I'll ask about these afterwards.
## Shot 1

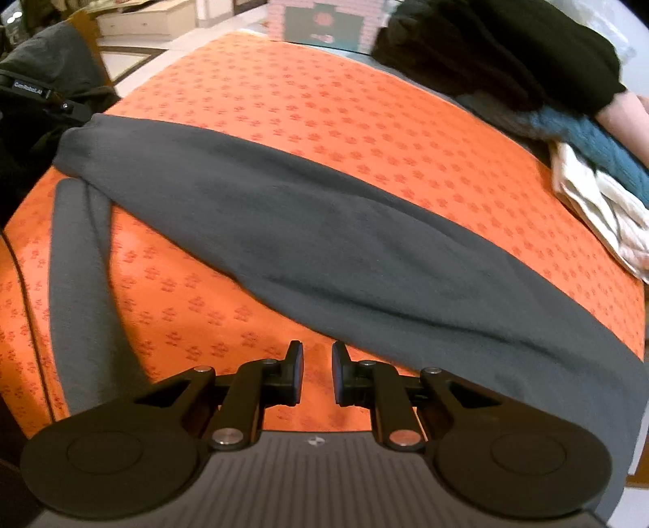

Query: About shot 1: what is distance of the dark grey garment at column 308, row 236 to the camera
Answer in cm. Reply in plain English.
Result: Depth: 21.5 centimeters.
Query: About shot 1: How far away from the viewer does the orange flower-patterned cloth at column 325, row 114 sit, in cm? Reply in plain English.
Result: 28.9 centimeters, roughly.
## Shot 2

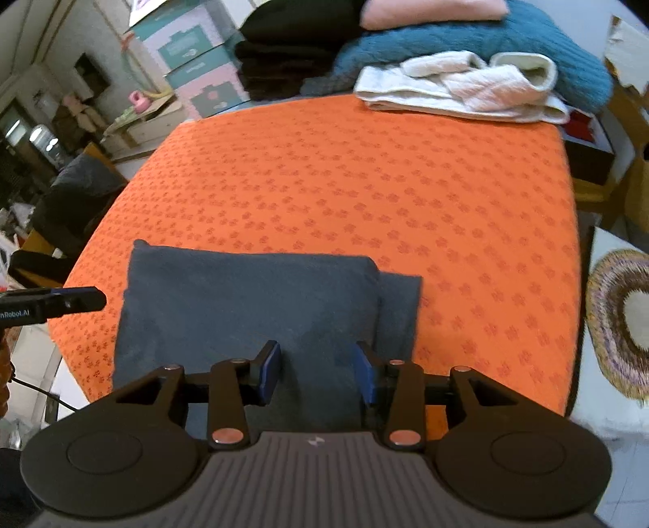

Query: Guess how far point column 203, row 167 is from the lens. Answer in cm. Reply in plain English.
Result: The depth is 47.9 centimeters.
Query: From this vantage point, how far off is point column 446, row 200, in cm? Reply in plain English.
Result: It's 27.8 centimeters away.
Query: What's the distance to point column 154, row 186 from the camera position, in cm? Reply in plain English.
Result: 52.0 centimeters.
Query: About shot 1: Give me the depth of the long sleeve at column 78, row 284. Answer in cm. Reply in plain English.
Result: Maybe 17.0 centimeters.
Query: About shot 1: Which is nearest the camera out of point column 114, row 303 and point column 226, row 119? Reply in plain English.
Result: Point column 114, row 303.
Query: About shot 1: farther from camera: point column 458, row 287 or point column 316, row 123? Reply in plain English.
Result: My answer is point column 316, row 123.
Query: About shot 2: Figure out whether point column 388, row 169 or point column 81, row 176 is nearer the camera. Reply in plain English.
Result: The nearer one is point column 388, row 169.
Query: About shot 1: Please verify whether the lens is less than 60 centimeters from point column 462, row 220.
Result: yes
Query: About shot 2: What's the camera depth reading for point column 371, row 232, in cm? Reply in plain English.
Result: Somewhere near 28.8 centimeters.
